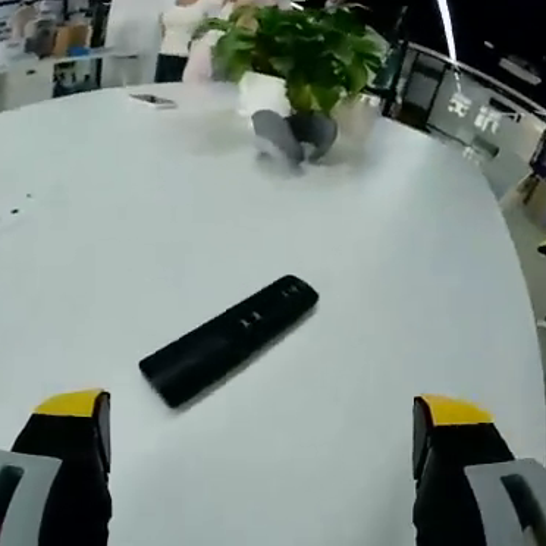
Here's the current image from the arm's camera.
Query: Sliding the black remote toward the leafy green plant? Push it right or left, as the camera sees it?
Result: right
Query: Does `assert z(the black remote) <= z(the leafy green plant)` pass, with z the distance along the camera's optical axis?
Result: yes
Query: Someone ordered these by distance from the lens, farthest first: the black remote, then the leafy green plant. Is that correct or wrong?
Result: wrong
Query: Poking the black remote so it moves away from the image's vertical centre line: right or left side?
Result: right
